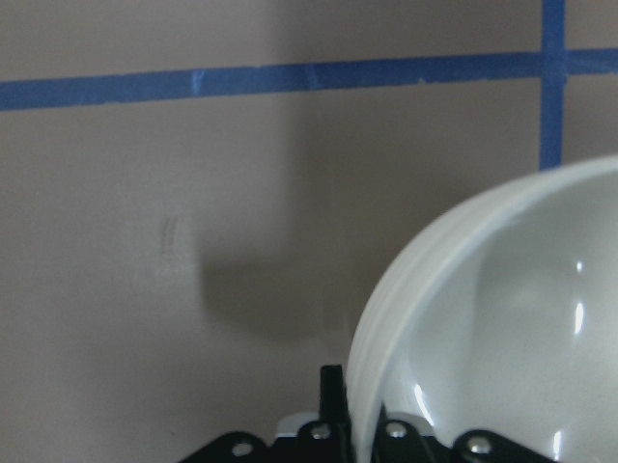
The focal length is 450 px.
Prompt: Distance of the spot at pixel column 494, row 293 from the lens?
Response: Approx. 17.8 centimetres.

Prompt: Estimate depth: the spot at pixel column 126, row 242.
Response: Approx. 17.0 centimetres.

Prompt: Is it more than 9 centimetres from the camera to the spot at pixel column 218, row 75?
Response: Yes.

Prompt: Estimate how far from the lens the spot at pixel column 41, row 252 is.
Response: Approx. 16.7 centimetres.

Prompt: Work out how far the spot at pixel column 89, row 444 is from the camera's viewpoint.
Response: Approx. 18.2 centimetres.

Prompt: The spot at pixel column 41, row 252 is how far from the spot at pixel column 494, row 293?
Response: Approx. 17.5 centimetres.

